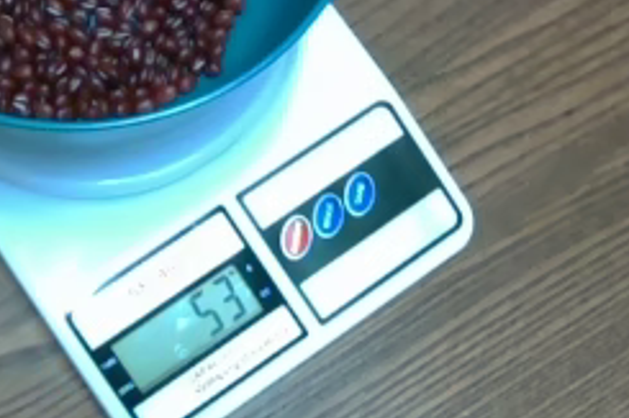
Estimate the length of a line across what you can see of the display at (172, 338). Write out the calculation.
True size ≈ 5.1 cm
Edges: (127, 369), (248, 287)
Size in pixels = √((248 - 127)² + (369 - 287)²) = 146 px
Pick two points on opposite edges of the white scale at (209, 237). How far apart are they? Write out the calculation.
True size ≈ 15.0 cm
Edges: (22, 282), (367, 54)
Size in pixels = √((367 - 22)² + (282 - 54)²) = 414 px
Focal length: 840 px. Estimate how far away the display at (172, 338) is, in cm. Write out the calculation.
Distance = focal length × true size / size in pixels = 840 × 5.1 / 146 = 29.3 cm
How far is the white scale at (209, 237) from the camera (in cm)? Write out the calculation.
Distance = focal length × true size / size in pixels = 840 × 15.0 / 414 = 30.4 cm
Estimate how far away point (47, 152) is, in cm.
26.9
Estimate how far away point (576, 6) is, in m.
0.341
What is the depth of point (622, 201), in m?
0.330
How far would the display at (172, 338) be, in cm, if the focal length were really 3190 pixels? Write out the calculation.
Distance = focal length × true size / size in pixels = 3190 × 5.1 / 146 = 111.4 cm
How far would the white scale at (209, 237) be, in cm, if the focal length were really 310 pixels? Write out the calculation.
Distance = focal length × true size / size in pixels = 310 × 15.0 / 414 = 11.2 cm
